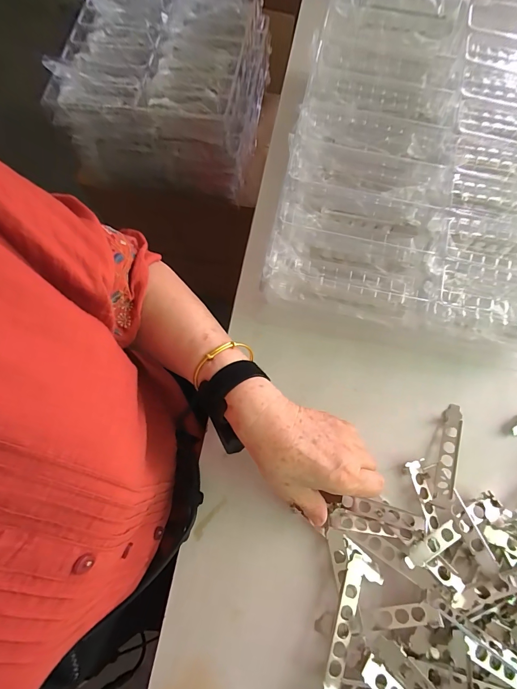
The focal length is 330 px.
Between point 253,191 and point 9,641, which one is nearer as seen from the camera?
point 9,641

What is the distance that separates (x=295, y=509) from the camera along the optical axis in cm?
33.2

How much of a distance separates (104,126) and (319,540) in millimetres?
778

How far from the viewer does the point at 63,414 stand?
200 millimetres

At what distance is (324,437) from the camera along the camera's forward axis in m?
0.279

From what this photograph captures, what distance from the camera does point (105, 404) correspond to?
0.233 metres

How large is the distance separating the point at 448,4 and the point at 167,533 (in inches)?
27.35

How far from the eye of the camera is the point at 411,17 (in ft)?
1.457

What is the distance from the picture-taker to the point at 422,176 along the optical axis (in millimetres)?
394

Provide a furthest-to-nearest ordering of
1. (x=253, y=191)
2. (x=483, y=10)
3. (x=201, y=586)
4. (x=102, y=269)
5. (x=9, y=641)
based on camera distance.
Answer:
(x=253, y=191)
(x=483, y=10)
(x=201, y=586)
(x=102, y=269)
(x=9, y=641)

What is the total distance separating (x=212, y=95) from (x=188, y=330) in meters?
0.541

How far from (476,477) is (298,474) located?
227 mm

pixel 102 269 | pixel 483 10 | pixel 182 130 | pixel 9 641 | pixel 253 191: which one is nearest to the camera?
pixel 9 641

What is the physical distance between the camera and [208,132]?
65.8 centimetres

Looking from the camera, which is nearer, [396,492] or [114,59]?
[396,492]

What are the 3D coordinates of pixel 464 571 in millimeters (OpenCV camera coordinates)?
(212, 235, 298)

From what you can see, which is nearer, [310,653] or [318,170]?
[310,653]

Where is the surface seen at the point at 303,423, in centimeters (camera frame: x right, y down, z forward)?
(4.1, 7.3, 28.2)

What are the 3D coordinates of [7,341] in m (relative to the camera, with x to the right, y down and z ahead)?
(-0.135, 0.002, 0.189)

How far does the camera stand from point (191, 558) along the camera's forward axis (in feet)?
1.055

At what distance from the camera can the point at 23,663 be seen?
17.4 cm

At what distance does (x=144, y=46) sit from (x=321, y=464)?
2.727ft

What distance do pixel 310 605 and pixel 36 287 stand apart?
0.363 m
